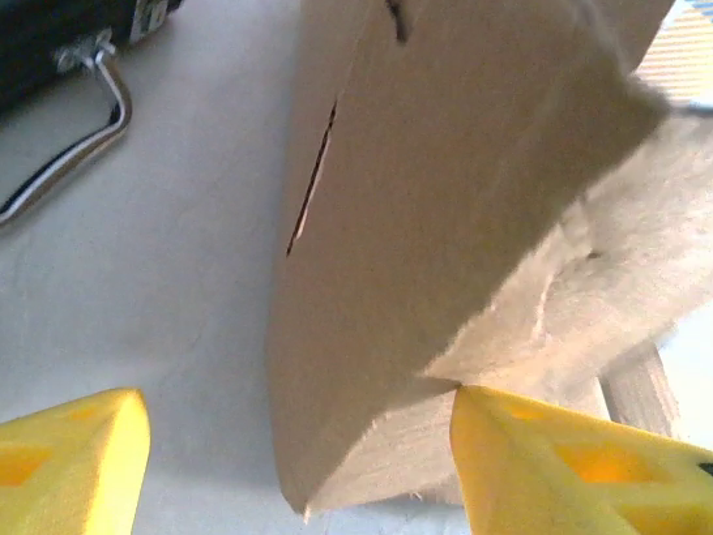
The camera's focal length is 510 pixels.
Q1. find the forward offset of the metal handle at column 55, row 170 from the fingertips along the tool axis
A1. Approximately 14.0 cm.

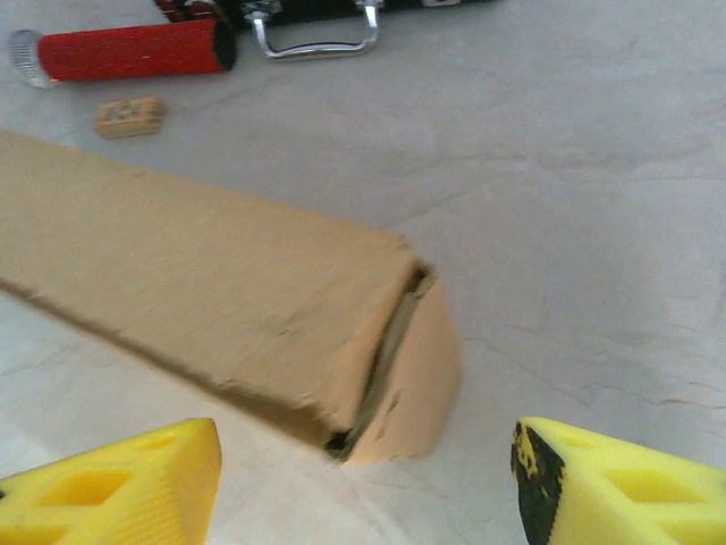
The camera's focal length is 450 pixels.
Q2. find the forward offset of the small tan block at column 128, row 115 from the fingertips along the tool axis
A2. Approximately 33.2 cm.

